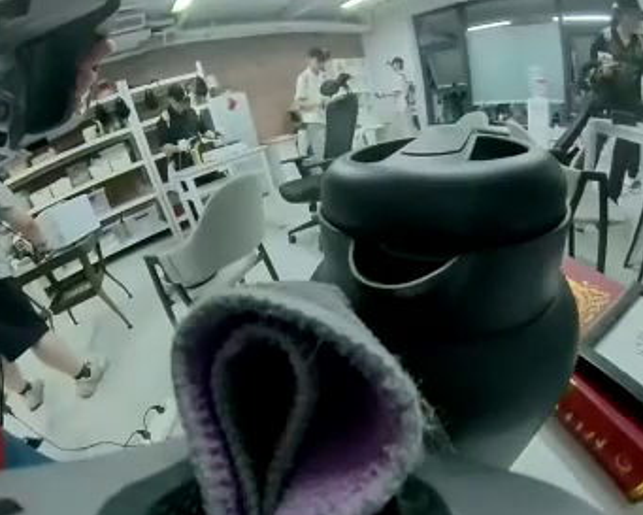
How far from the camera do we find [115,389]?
3.902 feet

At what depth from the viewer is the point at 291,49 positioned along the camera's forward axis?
14.280 ft

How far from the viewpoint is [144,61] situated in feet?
10.070

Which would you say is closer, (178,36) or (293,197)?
(293,197)

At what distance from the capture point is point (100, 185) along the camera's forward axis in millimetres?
2887

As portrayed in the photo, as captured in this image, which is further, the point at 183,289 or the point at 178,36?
the point at 178,36

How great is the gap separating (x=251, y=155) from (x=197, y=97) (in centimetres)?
177.8

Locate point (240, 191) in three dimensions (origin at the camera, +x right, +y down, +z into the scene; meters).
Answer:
(-0.259, -0.217, 0.889)

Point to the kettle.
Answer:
(466, 285)

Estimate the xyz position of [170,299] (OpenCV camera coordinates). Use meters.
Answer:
(-0.609, 0.162, 1.041)

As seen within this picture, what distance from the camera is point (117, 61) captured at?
2.853 m

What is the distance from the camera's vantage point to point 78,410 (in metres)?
1.072

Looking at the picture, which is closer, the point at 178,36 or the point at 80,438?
the point at 80,438

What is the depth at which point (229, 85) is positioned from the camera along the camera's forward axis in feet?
12.732

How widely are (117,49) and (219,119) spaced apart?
1698 millimetres

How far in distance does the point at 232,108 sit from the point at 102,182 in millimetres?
1977

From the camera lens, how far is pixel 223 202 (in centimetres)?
84.4

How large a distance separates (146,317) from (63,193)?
221.5 cm
